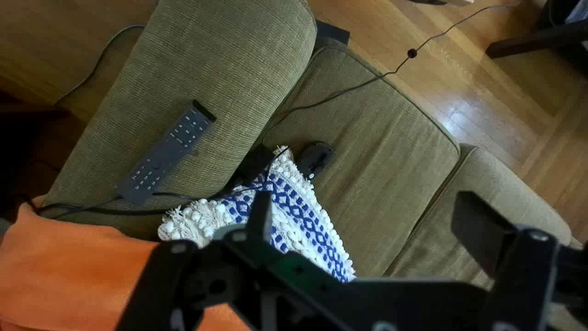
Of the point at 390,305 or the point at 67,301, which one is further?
the point at 67,301

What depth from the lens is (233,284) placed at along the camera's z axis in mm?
115

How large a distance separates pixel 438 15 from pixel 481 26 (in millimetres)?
209

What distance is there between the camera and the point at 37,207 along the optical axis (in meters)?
0.552

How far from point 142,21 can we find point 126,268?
95.8 centimetres

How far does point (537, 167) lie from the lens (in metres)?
1.605

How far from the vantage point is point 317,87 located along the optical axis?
813 mm

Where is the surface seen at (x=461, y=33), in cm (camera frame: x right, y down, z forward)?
(68.6, -55.4, 140.3)

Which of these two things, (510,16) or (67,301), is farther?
(510,16)

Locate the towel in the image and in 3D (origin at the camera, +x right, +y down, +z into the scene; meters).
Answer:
[70, 271], at (-0.335, 0.156, 0.499)

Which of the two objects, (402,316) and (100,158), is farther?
(100,158)

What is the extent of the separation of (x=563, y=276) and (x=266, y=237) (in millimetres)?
103

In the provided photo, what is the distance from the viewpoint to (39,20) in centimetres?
109.6

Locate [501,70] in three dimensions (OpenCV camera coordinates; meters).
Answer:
(0.896, -0.421, 1.474)

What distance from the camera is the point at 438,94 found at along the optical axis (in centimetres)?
142.5

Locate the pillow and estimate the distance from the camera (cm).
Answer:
[298, 216], 75.6 cm

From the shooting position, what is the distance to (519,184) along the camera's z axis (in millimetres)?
1030

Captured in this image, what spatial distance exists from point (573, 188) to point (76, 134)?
2214 millimetres

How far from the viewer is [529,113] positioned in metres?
1.542
